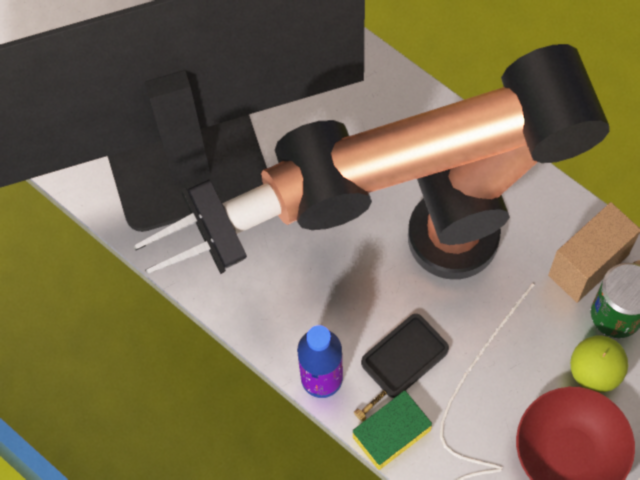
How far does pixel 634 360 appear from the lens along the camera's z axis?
196.2 cm

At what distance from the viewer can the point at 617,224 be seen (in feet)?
6.346

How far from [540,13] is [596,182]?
406 mm

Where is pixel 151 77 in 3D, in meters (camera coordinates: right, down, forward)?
(-0.218, -0.210, 1.826)

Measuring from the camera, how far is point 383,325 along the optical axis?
199.0 centimetres

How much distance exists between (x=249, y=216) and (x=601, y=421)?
1.836 ft

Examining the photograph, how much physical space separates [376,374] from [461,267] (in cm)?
19.4

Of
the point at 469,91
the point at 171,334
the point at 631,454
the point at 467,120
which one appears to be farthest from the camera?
the point at 469,91

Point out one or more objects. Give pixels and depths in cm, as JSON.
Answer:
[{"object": "box", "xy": [593, 252], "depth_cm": 192.0}]

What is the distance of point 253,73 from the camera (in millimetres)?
1899

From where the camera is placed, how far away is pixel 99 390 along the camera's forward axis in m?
2.711

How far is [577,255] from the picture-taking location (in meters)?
1.919

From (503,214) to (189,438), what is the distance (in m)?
1.035

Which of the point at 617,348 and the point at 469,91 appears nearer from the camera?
the point at 617,348

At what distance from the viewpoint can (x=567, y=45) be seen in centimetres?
170.5

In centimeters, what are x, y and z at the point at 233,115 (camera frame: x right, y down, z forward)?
(-12.2, -17.6, 198.9)

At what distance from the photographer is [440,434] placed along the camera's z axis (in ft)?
6.315

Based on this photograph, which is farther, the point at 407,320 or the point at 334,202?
the point at 407,320
